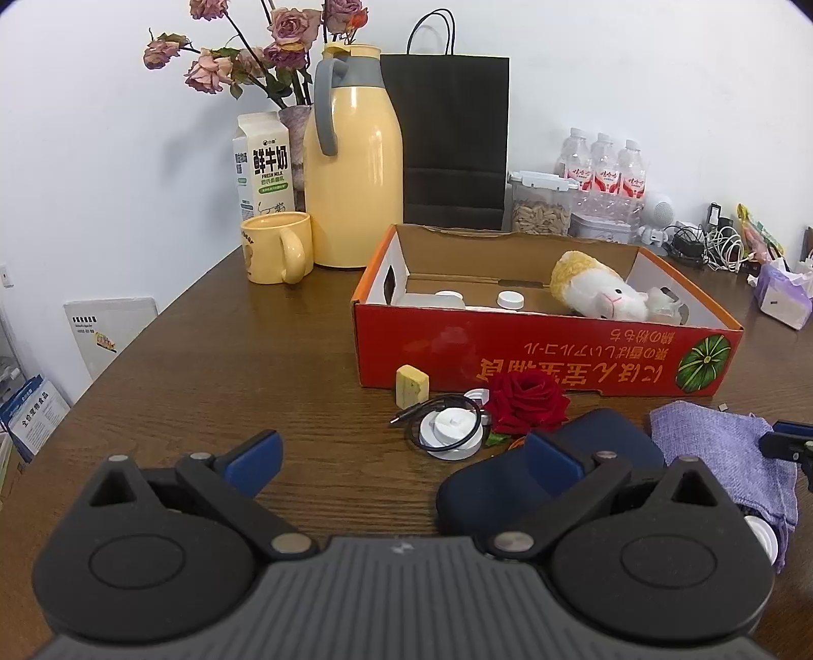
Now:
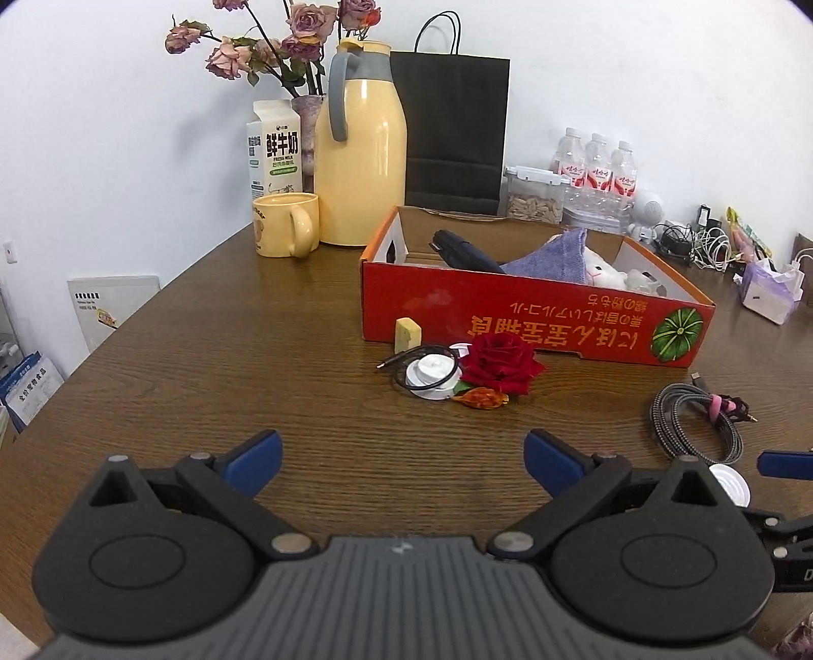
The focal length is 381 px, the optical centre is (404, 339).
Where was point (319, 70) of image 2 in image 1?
[306, 78]
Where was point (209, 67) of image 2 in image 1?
[188, 82]
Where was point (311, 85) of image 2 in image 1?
[299, 95]
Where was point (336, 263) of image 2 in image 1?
[332, 290]
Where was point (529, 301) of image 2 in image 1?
[545, 341]
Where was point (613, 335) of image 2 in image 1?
[636, 370]
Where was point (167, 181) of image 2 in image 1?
[157, 201]
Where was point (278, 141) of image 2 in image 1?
[266, 156]
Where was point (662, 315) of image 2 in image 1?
[689, 345]
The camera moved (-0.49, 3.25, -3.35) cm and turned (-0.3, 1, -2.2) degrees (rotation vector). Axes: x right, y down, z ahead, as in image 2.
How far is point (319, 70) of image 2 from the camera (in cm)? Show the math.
Same point in image 1: (306, 78)
Lens distortion: too large to triangulate
Estimated depth: about 50.1 cm
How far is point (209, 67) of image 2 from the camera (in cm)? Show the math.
Same point in image 1: (188, 82)
Lens distortion: too large to triangulate
Estimated depth: about 41.4 cm
